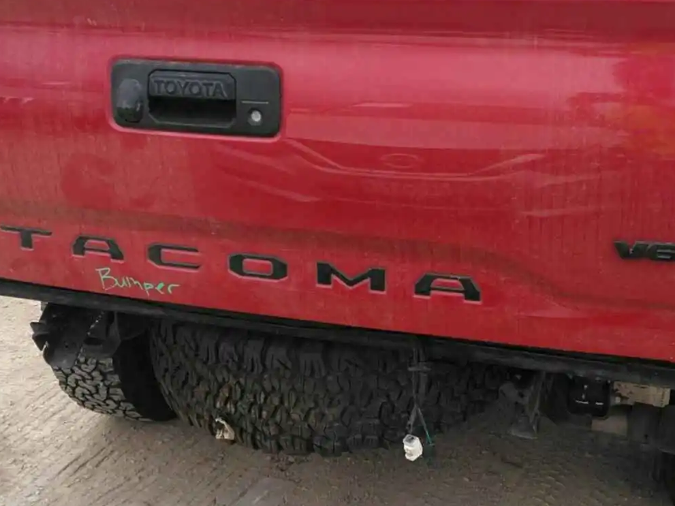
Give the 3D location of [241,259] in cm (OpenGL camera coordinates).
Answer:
(-23, -2, -223)

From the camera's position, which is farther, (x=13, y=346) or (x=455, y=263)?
(x=13, y=346)

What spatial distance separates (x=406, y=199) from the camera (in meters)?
2.01

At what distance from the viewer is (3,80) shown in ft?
7.46

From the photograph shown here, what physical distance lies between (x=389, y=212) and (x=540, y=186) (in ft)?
1.10

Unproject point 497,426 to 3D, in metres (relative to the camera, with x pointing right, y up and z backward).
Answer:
(0.63, -0.68, -3.66)

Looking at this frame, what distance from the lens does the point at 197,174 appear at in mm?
2164

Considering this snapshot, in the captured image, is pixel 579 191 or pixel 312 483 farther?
pixel 312 483

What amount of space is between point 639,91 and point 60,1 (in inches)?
52.0

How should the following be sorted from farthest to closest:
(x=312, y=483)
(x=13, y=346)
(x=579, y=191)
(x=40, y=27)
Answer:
(x=13, y=346), (x=312, y=483), (x=40, y=27), (x=579, y=191)

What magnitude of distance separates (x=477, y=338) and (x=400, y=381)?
414mm

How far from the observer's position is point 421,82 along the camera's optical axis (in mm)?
1948

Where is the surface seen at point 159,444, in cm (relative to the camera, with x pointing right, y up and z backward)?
(-68, -73, -361)

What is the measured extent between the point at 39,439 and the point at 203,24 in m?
2.16

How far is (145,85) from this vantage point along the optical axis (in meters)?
2.16

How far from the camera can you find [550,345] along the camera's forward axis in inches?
80.8

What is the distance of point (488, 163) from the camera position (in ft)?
6.32

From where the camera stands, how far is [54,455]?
3.55 m

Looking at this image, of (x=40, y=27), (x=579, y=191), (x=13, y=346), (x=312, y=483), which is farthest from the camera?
(x=13, y=346)

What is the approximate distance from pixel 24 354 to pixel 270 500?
1726mm

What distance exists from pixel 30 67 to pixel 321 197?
785 millimetres

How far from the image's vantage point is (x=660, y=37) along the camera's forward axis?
1777 mm

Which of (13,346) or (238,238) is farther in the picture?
(13,346)
